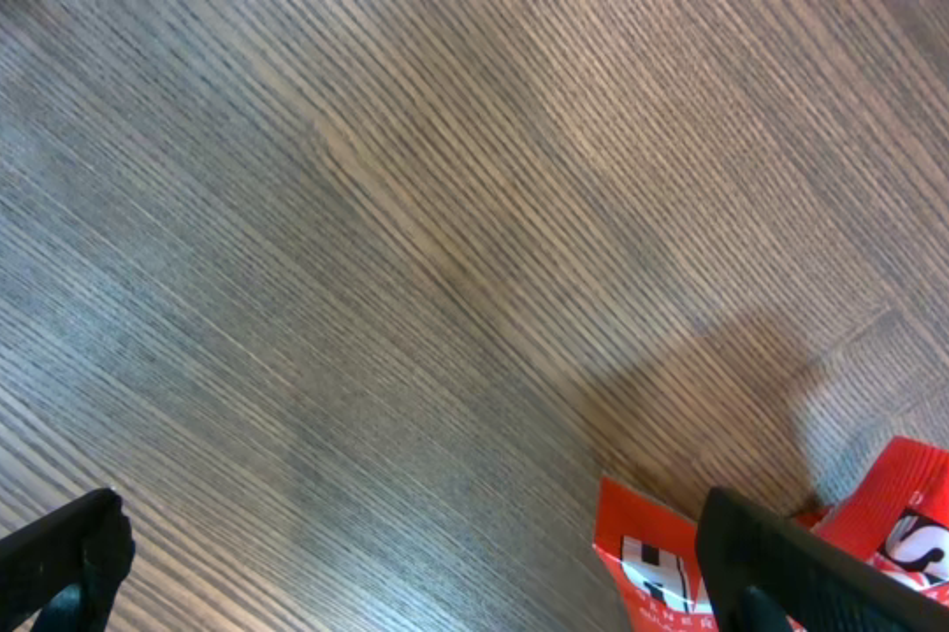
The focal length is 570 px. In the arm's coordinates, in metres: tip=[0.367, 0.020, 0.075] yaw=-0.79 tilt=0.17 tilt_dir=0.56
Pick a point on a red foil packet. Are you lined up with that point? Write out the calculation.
Red foil packet: at (895, 525)
Where the gripper would land: (401, 344)
Gap right in the image ≈ 0.133 m
Gap up in the image ≈ -0.038 m
Image right, in the arm's axes = (cos(yaw), sin(yaw)) = (cos(-0.79), sin(-0.79)) = (0.704, -0.710)
Image up, in the arm's axes = (-sin(yaw), cos(yaw)) = (0.710, 0.704)
Move = gap right × image right + gap up × image up = 0.133 × (0.704, -0.710) + (-0.038) × (0.710, 0.704) = (0.067, -0.121) m
Target = tip + move = (0.367, 0.020) + (0.067, -0.121) = (0.434, -0.101) m
Length of the move = √(0.067² + (-0.121)²) = 0.138 m
Lined up (within 0.02 m)? 0.138 ≥ 0.02, so no
